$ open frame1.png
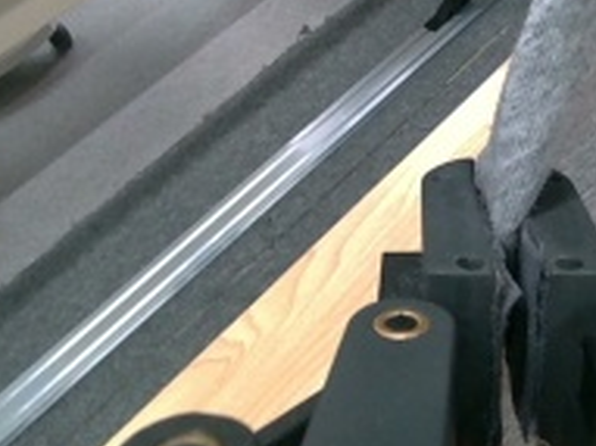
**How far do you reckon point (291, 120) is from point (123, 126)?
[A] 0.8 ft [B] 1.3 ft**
[B] 1.3 ft

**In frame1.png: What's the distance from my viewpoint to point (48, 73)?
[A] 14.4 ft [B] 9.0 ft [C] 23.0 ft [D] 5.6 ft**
[D] 5.6 ft

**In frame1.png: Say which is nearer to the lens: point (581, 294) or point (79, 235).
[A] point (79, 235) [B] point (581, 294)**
[B] point (581, 294)

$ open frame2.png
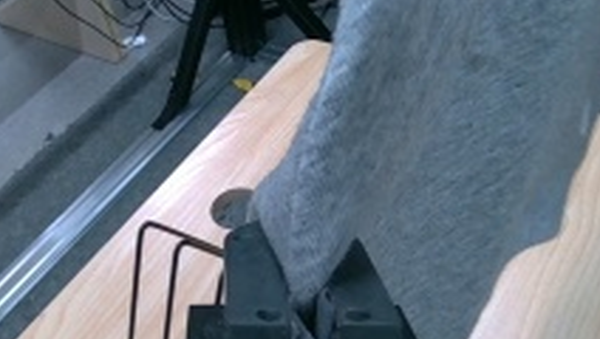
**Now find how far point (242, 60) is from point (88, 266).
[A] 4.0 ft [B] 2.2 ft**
[A] 4.0 ft

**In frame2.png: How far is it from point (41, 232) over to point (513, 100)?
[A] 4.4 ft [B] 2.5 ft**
[A] 4.4 ft

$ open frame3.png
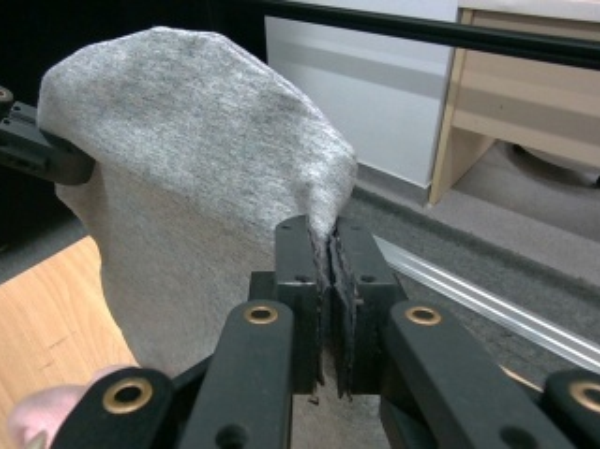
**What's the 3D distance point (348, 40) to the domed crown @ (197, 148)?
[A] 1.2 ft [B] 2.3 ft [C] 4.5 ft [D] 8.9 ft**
[C] 4.5 ft

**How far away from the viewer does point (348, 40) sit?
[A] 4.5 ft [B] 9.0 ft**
[A] 4.5 ft

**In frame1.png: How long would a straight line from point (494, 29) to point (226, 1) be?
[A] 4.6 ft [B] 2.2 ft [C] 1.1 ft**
[B] 2.2 ft

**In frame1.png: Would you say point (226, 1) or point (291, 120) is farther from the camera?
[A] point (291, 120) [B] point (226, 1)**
[B] point (226, 1)

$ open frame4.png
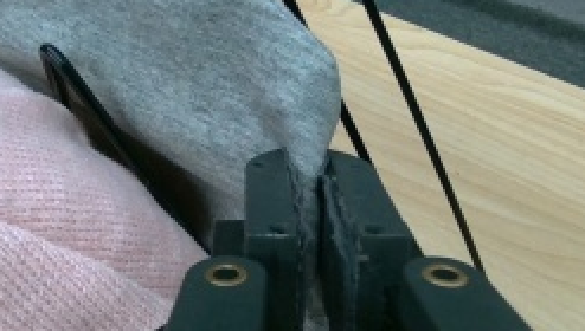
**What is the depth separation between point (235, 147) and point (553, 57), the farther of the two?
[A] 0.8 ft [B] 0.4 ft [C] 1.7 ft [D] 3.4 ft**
[D] 3.4 ft

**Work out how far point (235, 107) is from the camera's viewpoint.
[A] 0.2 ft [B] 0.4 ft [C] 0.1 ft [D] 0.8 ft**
[B] 0.4 ft

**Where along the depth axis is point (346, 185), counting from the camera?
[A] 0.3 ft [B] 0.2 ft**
[A] 0.3 ft

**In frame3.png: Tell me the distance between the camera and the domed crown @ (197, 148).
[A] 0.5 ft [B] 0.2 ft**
[A] 0.5 ft

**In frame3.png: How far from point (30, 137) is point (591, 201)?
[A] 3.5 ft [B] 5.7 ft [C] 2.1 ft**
[B] 5.7 ft

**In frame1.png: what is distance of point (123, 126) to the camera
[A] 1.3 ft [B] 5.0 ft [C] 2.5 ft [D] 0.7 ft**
[B] 5.0 ft

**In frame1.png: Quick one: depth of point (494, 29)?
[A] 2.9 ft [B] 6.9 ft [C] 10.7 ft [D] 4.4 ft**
[D] 4.4 ft

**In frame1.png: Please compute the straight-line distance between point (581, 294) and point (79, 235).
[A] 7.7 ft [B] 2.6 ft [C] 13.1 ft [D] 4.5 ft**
[D] 4.5 ft

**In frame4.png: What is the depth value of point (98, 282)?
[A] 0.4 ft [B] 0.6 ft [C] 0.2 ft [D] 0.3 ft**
[D] 0.3 ft

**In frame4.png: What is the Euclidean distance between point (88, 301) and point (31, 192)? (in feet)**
0.1 ft

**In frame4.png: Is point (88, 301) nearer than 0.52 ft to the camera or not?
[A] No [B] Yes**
[B] Yes

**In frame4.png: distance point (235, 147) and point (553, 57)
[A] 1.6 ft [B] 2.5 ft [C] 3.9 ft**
[C] 3.9 ft

